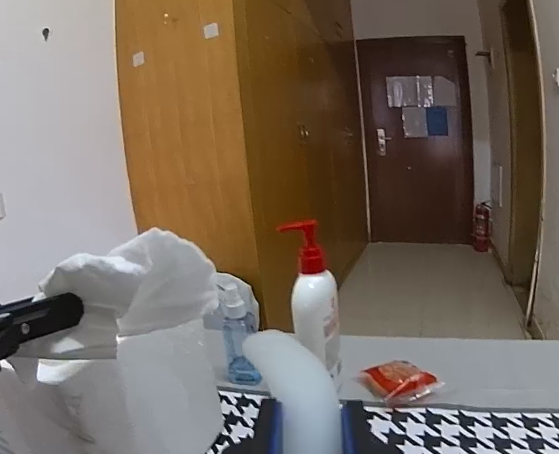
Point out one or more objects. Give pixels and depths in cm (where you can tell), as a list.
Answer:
- box (127, 406): 26.1 cm
- tissue (154, 275): 17.5 cm
- small blue spray bottle (239, 340)
- red-capped pump bottle (315, 307): 39.1 cm
- red packet (399, 380): 39.7 cm
- curved white foam tube (304, 400): 11.5 cm

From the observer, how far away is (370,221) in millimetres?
3935

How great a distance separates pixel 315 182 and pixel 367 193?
5.579 ft

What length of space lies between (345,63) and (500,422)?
3.338 meters

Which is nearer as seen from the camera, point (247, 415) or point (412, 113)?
point (247, 415)

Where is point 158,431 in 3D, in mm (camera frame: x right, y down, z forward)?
(-103, 163, 288)

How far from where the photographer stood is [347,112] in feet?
10.605

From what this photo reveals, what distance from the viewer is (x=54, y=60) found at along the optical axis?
128.0 cm

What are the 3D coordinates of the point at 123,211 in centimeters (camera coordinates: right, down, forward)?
(-68.2, -8.9, 167.4)

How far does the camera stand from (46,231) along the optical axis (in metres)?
1.281

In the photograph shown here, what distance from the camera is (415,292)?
260.9 centimetres

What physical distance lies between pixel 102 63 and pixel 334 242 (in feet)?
6.000

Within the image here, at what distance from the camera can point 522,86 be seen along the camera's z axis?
219.8cm

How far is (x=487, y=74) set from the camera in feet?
10.078

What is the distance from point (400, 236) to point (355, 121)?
1.214 meters

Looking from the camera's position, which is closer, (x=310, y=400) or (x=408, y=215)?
(x=310, y=400)

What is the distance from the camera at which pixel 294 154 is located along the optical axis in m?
2.012

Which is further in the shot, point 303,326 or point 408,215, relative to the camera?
point 408,215
